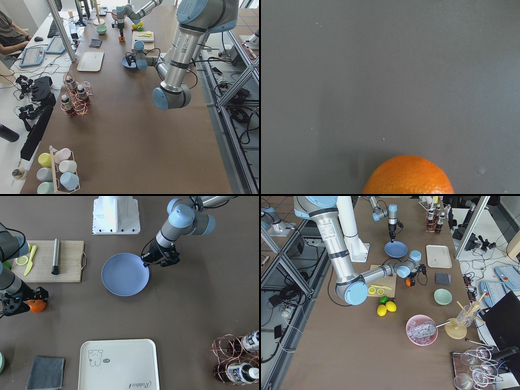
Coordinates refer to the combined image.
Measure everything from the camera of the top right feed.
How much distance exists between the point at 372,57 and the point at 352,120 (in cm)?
6.4

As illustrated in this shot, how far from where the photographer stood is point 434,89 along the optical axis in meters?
0.17

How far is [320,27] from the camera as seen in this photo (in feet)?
0.60

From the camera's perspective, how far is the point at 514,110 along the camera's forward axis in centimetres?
16.8

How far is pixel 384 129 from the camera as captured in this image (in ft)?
0.59

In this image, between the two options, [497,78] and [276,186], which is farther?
[276,186]

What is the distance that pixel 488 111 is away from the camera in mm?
170

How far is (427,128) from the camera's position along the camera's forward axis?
0.17m

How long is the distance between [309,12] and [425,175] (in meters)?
0.18

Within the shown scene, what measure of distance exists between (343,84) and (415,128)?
0.266 ft

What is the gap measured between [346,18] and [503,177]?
20.9 cm

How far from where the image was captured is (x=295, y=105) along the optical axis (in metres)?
0.19

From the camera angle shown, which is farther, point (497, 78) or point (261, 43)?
point (261, 43)

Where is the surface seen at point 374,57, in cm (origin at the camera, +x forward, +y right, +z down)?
(17.9, -1.5, -3.7)

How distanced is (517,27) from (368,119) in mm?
160

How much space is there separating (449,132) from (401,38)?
99mm

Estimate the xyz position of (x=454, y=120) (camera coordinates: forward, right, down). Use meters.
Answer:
(0.173, 0.059, 0.022)

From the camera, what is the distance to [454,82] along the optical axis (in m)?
0.17

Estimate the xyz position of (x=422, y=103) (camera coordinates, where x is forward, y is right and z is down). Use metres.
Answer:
(0.175, 0.030, 0.007)

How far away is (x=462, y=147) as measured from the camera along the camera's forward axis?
17.2cm
